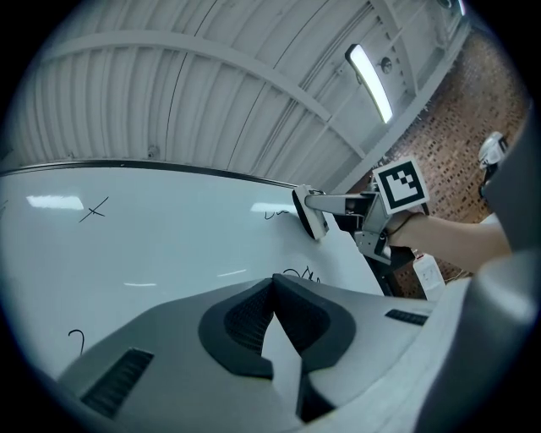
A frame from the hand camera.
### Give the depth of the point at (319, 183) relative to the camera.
Around 95 inches

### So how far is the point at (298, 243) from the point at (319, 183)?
Around 98 inches

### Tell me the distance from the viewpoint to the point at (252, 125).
Around 46 inches

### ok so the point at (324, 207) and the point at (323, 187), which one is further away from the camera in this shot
The point at (323, 187)

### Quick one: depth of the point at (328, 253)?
Around 10 inches

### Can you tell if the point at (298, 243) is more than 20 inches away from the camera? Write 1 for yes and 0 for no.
0

